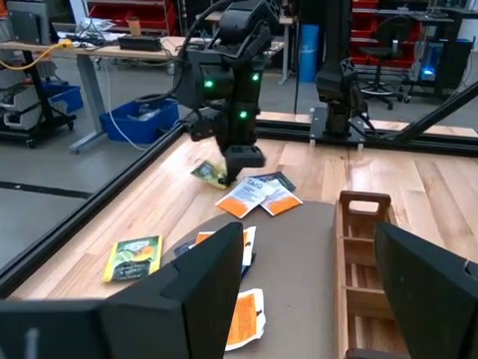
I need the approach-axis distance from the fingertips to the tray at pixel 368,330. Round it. 17 cm more.
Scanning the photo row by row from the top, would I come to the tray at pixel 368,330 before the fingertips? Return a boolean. False.
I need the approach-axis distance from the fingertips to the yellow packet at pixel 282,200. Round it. 39 cm more.
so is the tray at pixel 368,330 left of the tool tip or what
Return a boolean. false
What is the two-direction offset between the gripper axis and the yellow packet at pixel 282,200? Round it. The gripper should go 1 cm to the left and 15 cm down.
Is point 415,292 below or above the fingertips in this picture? In the picture, point 415,292 is below the fingertips.
